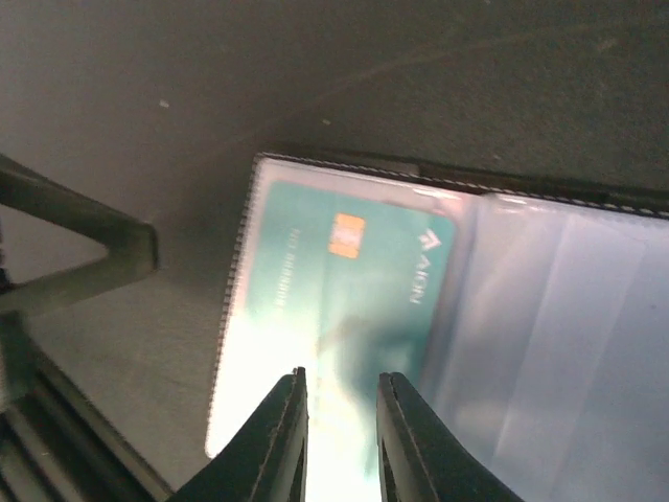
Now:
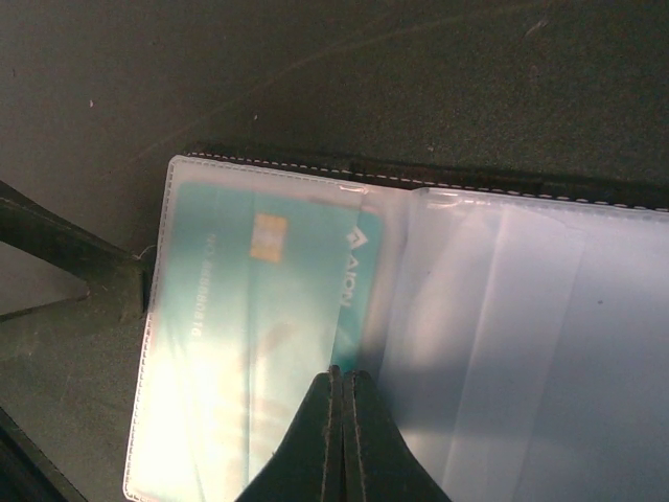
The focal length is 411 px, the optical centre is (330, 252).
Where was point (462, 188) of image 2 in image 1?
[528, 196]
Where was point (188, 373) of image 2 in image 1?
[261, 356]
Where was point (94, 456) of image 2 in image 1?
[161, 429]
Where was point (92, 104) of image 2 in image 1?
[167, 104]
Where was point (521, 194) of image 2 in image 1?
[586, 203]
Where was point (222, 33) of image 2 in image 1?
[293, 43]
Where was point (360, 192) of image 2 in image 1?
[432, 197]
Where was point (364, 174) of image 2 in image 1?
[432, 178]
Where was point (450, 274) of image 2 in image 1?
[514, 273]
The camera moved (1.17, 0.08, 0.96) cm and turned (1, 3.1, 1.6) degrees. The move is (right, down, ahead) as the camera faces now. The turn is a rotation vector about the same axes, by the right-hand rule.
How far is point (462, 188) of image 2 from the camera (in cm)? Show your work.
Match in image 1: (528, 196)
Lens distortion: small
Corrected for the turn = (528, 196) rotated by (-1, -3.1, -1.6) degrees = (499, 199)
Shift in x = 499 - 462 = 37 px
Pixels from centre = 499 - 330 = 169 px
Depth = (focal length × move right - pixels from centre × move ahead) / shift = (411 × 1.17 - 169 × 0.96) / 37 = (480.87 - 162.24) / 37 = 318.63 / 37 = 8.6 cm
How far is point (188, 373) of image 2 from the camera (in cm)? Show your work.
Match in image 1: (261, 356)
Lens distortion: small
Corrected for the turn = (261, 356) rotated by (-1, -3.1, -1.6) degrees = (241, 367)
Shift in x = 241 - 188 = 53 px
Pixels from centre = 241 - 330 = -89 px
Depth = (focal length × move right - pixels from centre × move ahead) / shift = (411 × 1.17 - (-89) × 0.96) / 53 = (480.87 - (-85.44)) / 53 = 566.31 / 53 = 10.7 cm
